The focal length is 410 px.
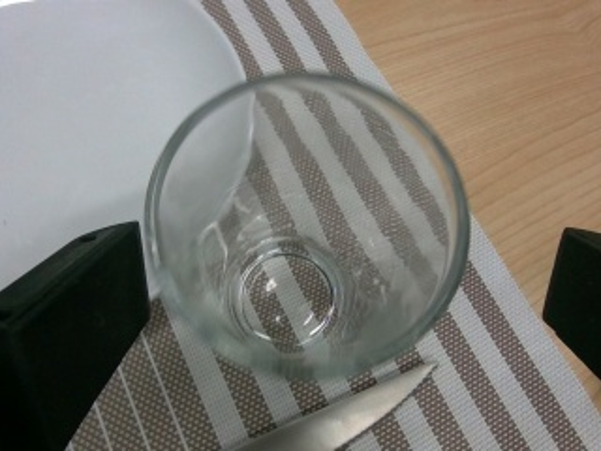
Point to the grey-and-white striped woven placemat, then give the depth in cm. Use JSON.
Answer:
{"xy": [474, 329], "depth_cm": 18.3}

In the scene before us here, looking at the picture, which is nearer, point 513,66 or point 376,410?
point 376,410

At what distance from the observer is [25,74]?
0.657 ft

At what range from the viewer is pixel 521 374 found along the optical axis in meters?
0.18

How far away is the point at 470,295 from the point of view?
7.40 inches

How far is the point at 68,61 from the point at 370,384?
211mm

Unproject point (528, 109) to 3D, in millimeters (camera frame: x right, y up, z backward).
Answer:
(128, 65, -225)

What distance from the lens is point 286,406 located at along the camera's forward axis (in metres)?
0.17

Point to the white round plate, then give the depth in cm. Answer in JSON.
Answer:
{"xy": [32, 141], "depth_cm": 19.0}

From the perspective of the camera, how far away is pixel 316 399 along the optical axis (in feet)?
0.56

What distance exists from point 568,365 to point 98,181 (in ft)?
0.75

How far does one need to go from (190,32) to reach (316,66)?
0.220ft

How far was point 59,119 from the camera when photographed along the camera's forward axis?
0.20 meters

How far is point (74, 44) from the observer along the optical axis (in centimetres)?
20.7

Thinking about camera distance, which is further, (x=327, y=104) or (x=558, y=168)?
(x=558, y=168)

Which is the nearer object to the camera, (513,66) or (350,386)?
(350,386)

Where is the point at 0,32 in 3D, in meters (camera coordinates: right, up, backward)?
(-0.149, 0.096, -0.204)

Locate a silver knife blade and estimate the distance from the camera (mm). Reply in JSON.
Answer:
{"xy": [352, 418], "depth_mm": 163}

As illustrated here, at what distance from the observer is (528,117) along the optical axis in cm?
22.3

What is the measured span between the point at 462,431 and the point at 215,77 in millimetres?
195
